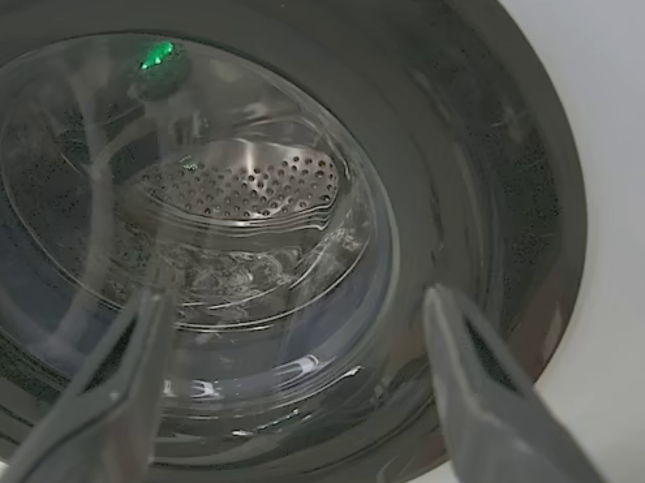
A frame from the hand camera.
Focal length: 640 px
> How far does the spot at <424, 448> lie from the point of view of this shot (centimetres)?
Its depth is about 49.0 cm.
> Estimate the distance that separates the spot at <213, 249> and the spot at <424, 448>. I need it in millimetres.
I'd say 222 mm.
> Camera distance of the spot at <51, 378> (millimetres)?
The camera is 494 mm from the spot at <51, 378>.
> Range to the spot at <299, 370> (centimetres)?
Estimated at 50.5 cm.
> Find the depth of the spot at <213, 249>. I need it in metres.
It's about 0.485 m away.
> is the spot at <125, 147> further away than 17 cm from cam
Yes
